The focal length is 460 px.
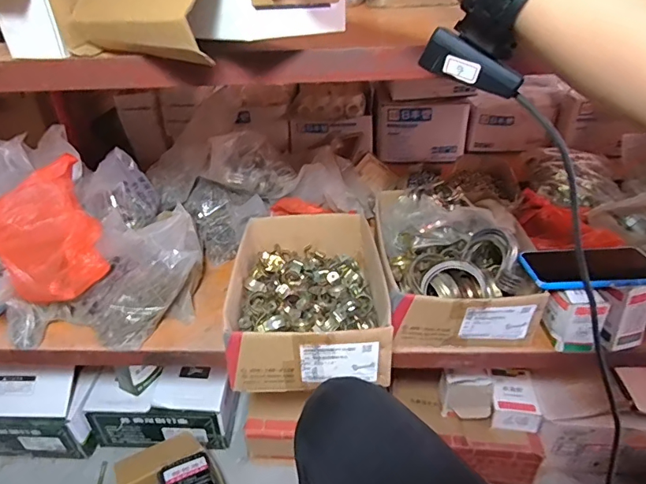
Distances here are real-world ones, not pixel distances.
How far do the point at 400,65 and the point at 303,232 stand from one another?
40.3 cm

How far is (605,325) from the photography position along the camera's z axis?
0.615 m

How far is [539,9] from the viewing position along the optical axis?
265 mm

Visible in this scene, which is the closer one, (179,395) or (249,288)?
(249,288)

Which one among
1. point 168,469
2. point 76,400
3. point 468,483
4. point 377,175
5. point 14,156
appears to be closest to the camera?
point 468,483

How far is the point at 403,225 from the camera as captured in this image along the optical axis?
0.738 m

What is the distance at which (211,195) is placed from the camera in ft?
2.703

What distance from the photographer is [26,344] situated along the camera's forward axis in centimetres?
65.5

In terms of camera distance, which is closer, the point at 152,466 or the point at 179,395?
the point at 152,466

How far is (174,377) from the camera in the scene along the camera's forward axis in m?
0.854

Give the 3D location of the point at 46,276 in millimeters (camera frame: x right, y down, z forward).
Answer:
(-382, 47, 620)

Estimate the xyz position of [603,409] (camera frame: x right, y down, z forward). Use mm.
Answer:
(421, 251, 717)

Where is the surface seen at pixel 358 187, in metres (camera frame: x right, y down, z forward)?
(0.069, -0.107, 0.893)

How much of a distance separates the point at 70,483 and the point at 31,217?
1.764 ft

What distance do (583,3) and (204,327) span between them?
0.611 meters

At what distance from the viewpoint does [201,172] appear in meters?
0.794

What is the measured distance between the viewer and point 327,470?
43.4cm

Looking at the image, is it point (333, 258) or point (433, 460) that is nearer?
point (433, 460)

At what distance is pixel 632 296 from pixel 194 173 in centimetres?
67.3

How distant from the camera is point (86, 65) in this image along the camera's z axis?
1.348 feet

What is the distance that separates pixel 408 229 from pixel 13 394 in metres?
0.754

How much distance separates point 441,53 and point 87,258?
0.518 metres

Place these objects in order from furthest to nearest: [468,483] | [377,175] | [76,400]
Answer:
1. [377,175]
2. [76,400]
3. [468,483]
